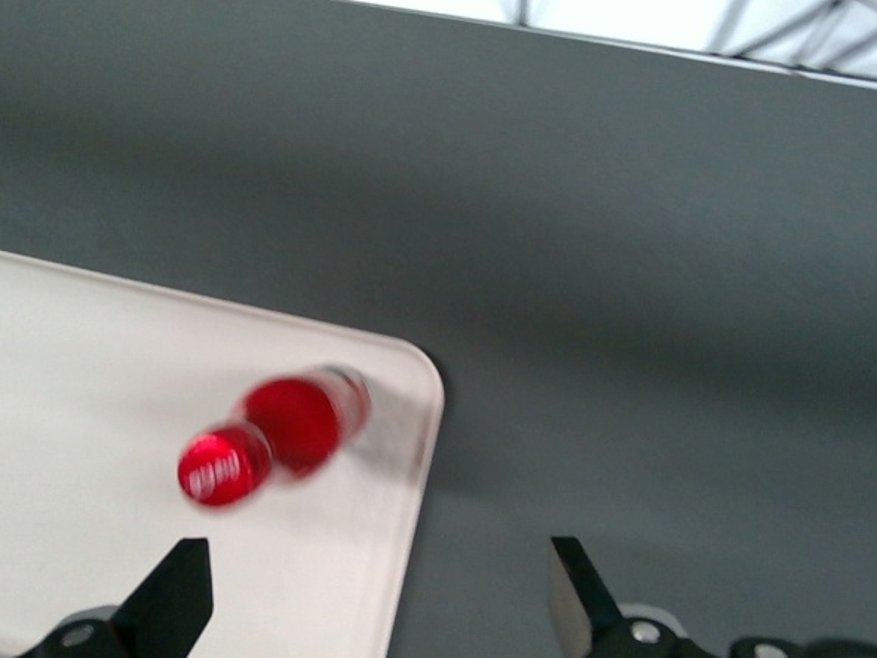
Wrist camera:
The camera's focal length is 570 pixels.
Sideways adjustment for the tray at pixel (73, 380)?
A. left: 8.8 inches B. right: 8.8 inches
A
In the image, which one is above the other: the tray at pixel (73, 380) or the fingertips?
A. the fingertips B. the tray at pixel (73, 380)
B
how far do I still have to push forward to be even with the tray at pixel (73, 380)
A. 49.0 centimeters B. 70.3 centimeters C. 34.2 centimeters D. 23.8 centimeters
D
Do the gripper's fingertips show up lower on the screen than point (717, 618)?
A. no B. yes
A
